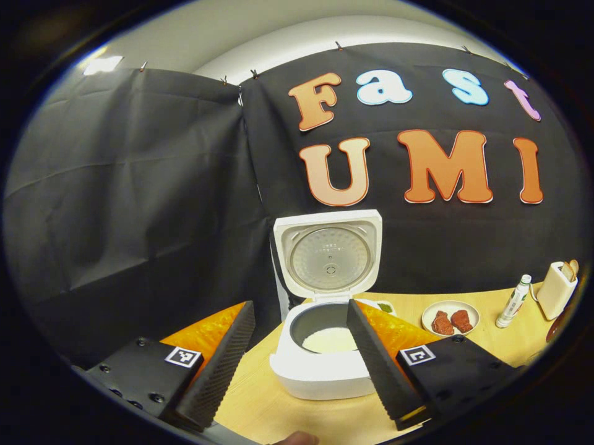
[request] what is distance of the surface at (266, 298) to the camera
[A] 0.70m [B] 1.09m
[reply] B
[request] The surface at (273, 362) or the surface at (139, 171), which one's closer?
[A] the surface at (139, 171) [B] the surface at (273, 362)
[reply] B
[request] Depth to the surface at (375, 343), please.
[A] 0.08m [B] 0.05m
[reply] A
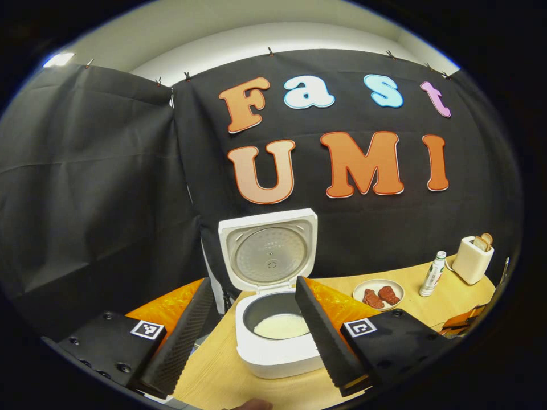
[request] what is distance of the surface at (182, 300) to the camera
[A] 0.29m [B] 0.49m [C] 0.10m [D] 0.17m
[reply] C
[request] The surface at (195, 254) or the surface at (268, 289), which one's closer?
[A] the surface at (195, 254) [B] the surface at (268, 289)
[reply] B
[request] Depth to the surface at (236, 96), please.
[A] 0.57m [B] 1.14m [C] 0.80m
[reply] C
